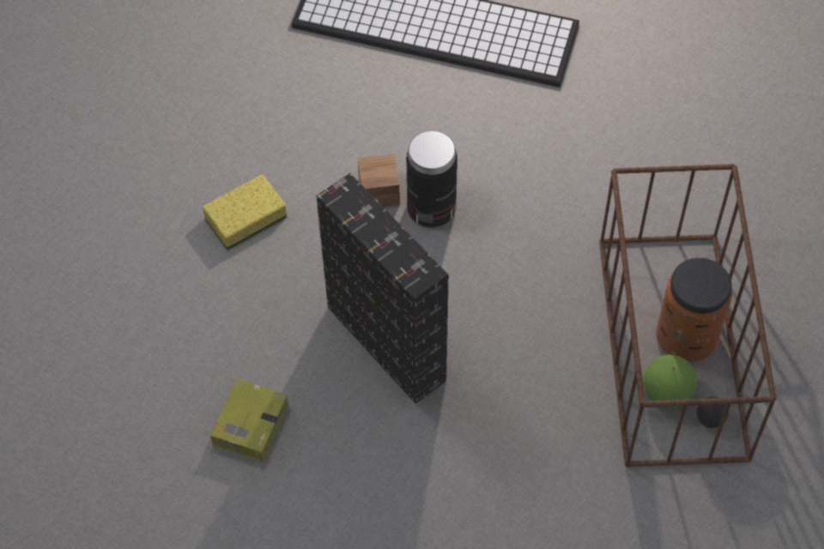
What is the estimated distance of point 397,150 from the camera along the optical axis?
2507mm

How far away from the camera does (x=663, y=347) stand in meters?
2.318

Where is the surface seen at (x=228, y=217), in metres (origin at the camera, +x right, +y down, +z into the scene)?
(-0.265, -0.083, 2.408)

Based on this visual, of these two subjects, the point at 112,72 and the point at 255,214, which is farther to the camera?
the point at 112,72

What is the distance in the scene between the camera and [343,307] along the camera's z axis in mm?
2303

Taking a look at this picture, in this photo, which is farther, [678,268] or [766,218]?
[766,218]

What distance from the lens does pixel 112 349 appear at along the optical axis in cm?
233.7

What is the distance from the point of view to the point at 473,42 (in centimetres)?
259.0

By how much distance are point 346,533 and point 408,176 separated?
1.687ft

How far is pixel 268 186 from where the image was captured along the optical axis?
2.435m

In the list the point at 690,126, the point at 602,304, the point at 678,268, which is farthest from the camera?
the point at 690,126

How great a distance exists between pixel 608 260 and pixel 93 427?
2.474 ft

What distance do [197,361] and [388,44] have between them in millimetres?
610

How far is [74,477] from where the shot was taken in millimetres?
2237

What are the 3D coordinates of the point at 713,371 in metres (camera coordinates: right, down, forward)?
(0.419, 0.135, 2.311)

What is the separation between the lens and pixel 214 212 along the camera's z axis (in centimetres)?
241.2

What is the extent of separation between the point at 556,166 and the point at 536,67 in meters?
0.176
